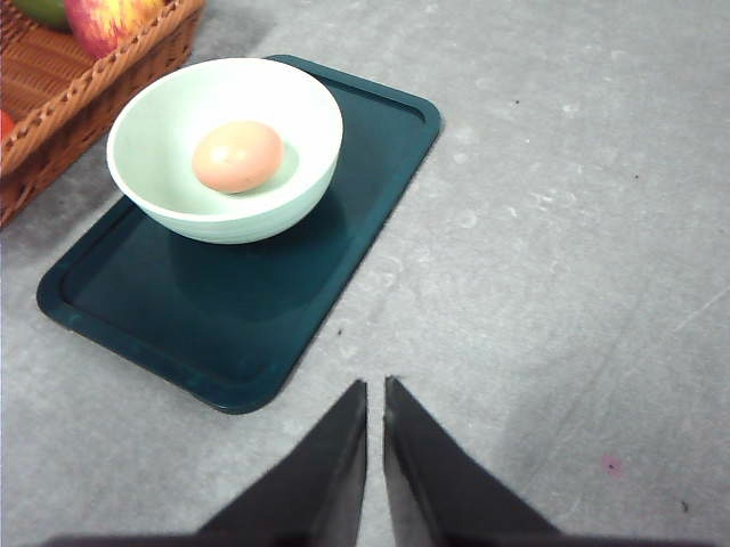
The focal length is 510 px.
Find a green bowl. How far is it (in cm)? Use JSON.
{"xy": [157, 130], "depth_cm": 32.3}
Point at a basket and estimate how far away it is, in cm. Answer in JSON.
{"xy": [64, 97], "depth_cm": 31.7}
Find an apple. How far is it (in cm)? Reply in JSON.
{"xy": [103, 23], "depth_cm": 36.1}
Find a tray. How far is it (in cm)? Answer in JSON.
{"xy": [221, 319], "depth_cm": 30.1}
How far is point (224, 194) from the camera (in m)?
0.343
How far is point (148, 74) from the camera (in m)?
0.391
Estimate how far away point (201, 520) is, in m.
0.248
